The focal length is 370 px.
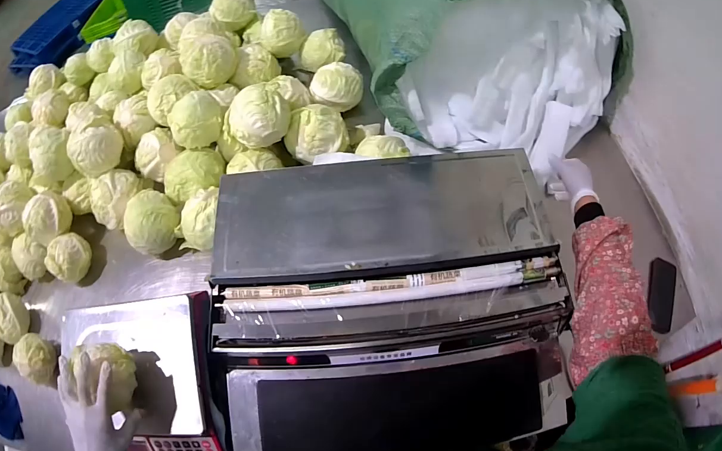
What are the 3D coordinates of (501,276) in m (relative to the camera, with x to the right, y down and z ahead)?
(0.184, 0.068, 0.452)

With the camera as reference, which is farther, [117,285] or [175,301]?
[117,285]

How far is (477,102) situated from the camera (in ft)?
1.973

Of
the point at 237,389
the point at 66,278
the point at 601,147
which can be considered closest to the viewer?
the point at 237,389

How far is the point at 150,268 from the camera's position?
0.650 meters

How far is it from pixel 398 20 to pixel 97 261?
787 millimetres

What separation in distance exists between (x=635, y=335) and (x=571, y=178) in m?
0.296

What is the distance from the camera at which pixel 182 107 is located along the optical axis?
0.583 m

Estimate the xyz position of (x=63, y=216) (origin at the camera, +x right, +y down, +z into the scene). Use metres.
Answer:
(-0.630, -0.008, 0.583)

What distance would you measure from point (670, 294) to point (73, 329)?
115.9 cm

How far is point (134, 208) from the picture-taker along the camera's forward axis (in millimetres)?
570

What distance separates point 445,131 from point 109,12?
2585 millimetres

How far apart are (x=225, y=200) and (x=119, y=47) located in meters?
0.608

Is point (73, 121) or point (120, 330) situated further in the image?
point (73, 121)

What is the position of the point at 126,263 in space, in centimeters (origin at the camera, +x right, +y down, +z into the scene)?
(-49.2, 8.7, 65.2)

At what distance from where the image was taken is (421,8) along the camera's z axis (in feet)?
1.596

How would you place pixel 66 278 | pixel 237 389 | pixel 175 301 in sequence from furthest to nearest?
pixel 66 278, pixel 175 301, pixel 237 389

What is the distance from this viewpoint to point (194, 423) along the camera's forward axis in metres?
0.429

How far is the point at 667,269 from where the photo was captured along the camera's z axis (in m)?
0.575

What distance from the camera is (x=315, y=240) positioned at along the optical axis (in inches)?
19.00

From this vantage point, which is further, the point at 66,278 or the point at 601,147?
the point at 601,147

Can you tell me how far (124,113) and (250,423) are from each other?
2.103 ft

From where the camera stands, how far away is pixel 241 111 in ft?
1.913
